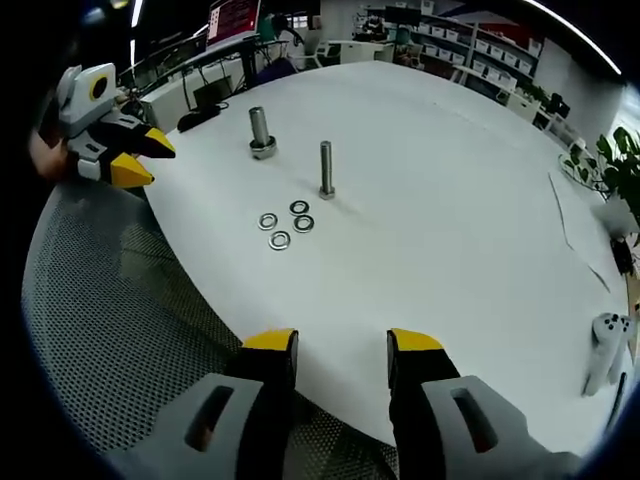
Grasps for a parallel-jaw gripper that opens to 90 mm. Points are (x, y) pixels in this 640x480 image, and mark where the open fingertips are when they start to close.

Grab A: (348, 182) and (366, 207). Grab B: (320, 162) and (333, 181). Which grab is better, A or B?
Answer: B

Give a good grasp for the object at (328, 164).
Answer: [[310, 172], [343, 171]]

